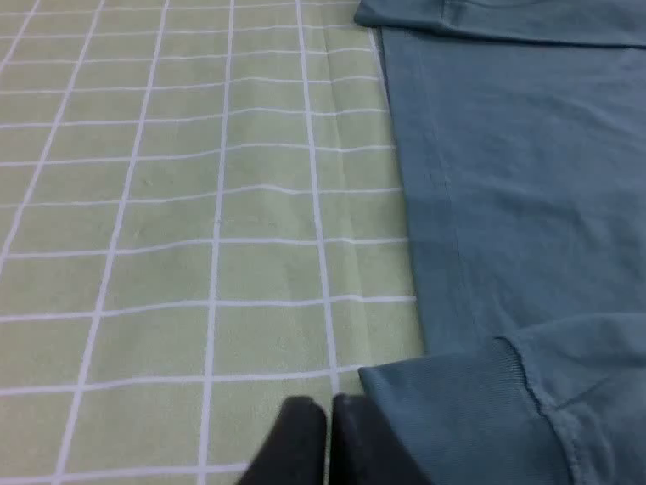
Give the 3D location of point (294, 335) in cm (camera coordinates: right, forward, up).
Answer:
(-1.2, 30.8, -3.7)

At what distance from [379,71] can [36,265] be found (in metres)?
0.243

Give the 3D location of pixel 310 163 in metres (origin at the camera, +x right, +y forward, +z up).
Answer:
(-0.007, 0.403, 0.041)

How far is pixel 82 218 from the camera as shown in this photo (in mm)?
369

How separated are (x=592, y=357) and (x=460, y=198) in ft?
0.361

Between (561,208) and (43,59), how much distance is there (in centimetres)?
33.8

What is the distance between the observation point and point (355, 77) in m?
0.475

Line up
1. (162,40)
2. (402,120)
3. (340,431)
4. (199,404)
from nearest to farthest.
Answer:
(340,431) < (199,404) < (402,120) < (162,40)

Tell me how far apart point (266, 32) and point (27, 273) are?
0.261 m

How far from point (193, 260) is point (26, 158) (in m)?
0.131

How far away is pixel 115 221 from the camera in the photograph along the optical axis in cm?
36.7

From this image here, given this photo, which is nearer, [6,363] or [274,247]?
[6,363]

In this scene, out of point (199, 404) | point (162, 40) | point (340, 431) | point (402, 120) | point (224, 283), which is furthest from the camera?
point (162, 40)

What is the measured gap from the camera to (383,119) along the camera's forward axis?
436 millimetres

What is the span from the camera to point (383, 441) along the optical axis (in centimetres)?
9.9

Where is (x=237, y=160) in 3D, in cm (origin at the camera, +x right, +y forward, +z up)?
(-4.5, 40.4, 4.3)

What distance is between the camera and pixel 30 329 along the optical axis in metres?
0.313

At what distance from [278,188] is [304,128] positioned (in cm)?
5.9

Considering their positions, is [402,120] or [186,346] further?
[402,120]

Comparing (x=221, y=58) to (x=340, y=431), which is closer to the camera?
(x=340, y=431)

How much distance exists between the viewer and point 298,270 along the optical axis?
33.7cm

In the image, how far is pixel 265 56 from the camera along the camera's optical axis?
498 mm

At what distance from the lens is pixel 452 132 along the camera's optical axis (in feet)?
1.389
